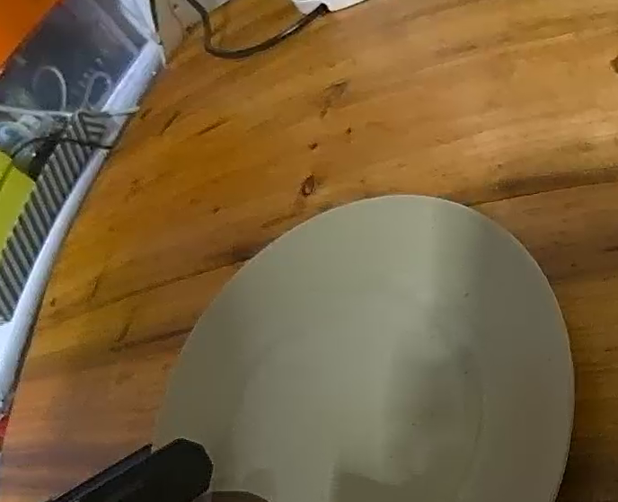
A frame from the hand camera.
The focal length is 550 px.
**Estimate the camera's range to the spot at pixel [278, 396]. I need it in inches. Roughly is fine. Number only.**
7

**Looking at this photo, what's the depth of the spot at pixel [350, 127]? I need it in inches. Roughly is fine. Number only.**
10

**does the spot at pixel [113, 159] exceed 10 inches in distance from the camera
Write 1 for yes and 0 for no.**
1

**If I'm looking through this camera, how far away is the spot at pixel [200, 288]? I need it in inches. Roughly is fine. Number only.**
10

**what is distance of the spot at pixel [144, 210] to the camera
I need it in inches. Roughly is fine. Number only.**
14

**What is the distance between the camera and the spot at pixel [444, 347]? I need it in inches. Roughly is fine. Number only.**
6

